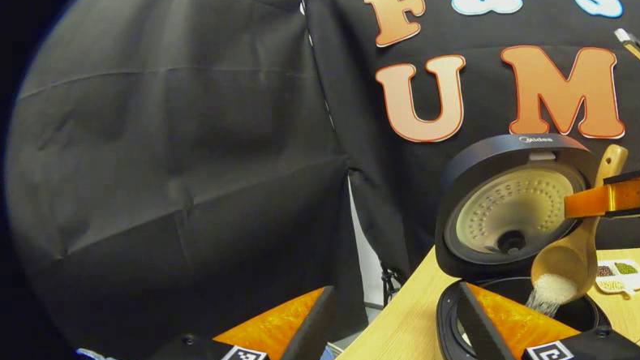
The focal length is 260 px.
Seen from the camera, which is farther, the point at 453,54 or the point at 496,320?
the point at 453,54

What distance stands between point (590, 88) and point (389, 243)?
1.01 meters

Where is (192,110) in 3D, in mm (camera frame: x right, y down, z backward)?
(-321, -184, -562)

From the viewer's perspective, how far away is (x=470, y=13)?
54.1 cm

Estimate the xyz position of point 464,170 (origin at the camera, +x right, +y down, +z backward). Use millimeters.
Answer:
(138, -11, -222)

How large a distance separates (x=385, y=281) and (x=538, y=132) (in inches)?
40.19

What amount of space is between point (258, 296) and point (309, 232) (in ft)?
1.00

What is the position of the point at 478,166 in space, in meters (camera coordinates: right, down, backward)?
(0.149, -0.015, -0.214)

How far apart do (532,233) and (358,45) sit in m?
0.92

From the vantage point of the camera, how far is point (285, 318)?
0.11 meters

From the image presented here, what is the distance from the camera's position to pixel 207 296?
22.06 inches

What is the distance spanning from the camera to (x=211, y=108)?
604 mm

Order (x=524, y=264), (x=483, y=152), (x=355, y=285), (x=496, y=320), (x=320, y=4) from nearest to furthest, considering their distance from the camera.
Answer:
1. (x=496, y=320)
2. (x=483, y=152)
3. (x=524, y=264)
4. (x=320, y=4)
5. (x=355, y=285)

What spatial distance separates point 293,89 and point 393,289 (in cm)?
112.5

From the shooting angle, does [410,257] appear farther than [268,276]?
Yes

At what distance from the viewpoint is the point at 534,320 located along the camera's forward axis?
68 millimetres

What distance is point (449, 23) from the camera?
601mm

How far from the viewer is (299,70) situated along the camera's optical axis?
0.89 m

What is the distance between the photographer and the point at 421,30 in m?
0.68

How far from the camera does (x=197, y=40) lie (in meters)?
0.56

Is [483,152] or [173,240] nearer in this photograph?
[483,152]

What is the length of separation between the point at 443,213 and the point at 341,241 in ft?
2.77

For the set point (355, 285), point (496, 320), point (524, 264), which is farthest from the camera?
point (355, 285)
